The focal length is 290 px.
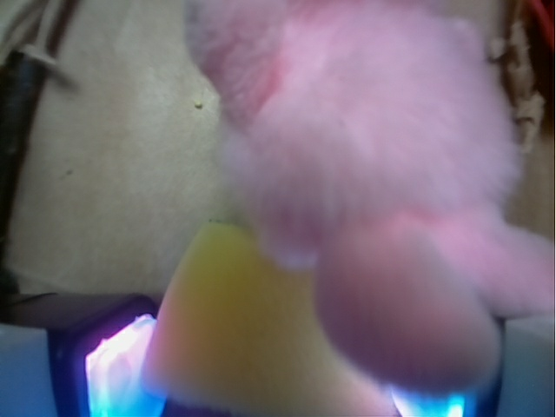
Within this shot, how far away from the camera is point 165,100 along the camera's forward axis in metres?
0.062

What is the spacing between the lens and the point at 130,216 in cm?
6.3

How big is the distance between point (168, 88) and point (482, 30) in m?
0.081

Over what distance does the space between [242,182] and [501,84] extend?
72 mm

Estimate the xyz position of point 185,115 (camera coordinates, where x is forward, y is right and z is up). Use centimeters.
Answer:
(6.3, -1.7, 2.1)

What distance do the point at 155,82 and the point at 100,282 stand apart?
4.7cm

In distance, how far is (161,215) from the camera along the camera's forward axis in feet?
0.209

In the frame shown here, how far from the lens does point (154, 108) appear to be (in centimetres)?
6.2

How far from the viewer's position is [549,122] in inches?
2.74

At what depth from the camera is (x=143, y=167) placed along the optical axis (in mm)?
63

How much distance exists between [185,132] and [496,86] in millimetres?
79

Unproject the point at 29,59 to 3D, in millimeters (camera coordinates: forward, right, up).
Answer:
(55, -50, 32)

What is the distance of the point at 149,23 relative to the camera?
61mm

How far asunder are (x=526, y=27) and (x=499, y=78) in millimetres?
15

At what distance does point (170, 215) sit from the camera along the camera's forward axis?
0.064 m

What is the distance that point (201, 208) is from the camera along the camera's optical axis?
6.4 cm

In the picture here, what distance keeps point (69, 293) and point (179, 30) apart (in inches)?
2.54

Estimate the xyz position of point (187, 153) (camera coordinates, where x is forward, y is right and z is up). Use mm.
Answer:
(63, -17, 13)
